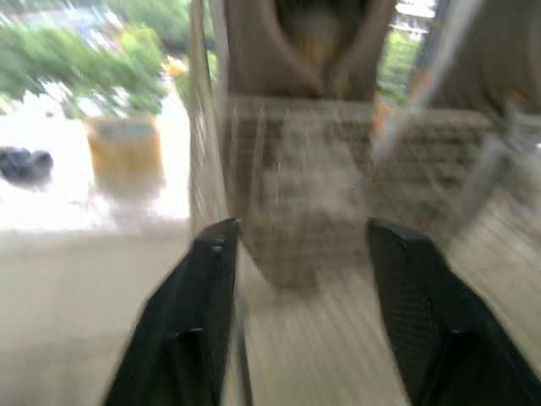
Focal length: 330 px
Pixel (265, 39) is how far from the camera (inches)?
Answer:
4.7 inches.
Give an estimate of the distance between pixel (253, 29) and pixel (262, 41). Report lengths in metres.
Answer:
0.005 metres.
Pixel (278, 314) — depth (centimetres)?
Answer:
24.8 centimetres.
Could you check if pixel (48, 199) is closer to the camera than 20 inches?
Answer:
Yes.
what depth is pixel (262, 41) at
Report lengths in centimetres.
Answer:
12.1 centimetres.
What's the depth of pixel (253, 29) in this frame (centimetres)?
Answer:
11.9 centimetres.
